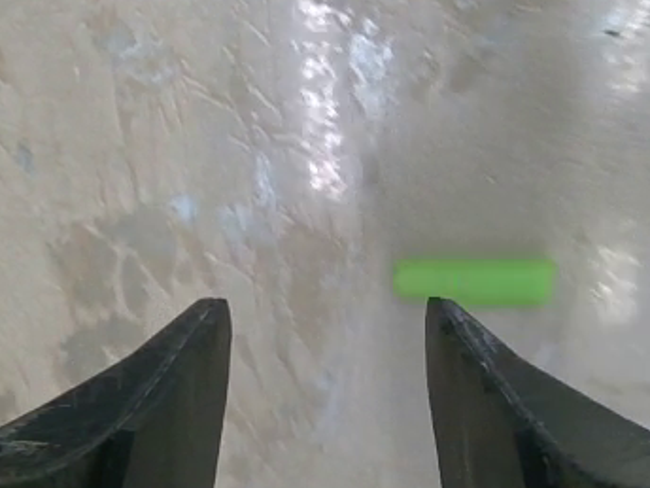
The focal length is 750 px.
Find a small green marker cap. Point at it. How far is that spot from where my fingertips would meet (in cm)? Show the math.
Where the fingertips would meet: at (325, 315), depth ≈ 14.9 cm
Small green marker cap: at (520, 280), depth ≈ 19.6 cm
Ahead = object depth − fingertip depth = 19.6 − 14.9 = 4.7 cm
Right of the fingertips ≈ 5.1 cm
Down from the fingertips ≈ -0.3 cm
Distance = √(ahead² + right² + down²) = √(4.7² + 5.1² + (-0.3)²) = 6.9 cm
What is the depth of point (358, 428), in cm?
22.8
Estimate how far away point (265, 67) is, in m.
0.201
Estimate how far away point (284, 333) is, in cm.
22.5
